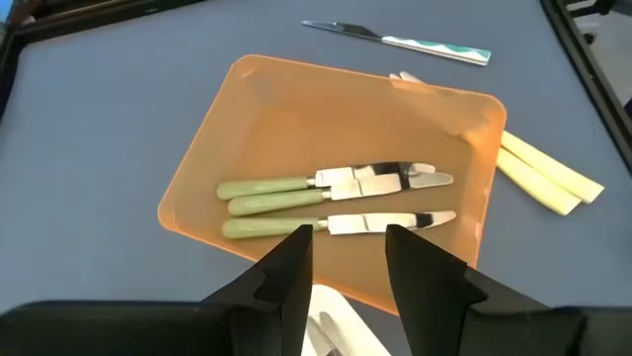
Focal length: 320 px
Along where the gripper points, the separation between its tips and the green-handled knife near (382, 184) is 20 cm.
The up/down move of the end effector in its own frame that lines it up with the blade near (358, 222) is 8 cm down.
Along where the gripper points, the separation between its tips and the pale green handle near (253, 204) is 20 cm.
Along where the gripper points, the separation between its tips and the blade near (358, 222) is 17 cm.
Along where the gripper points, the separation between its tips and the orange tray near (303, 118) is 26 cm.
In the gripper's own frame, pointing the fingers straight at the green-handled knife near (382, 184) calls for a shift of 5 cm right and 5 cm down.
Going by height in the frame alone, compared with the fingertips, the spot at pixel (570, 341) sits lower.
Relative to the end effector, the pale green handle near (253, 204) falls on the left.
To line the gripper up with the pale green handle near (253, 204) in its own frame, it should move 8 cm left and 8 cm down.
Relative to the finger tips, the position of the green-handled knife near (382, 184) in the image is higher.
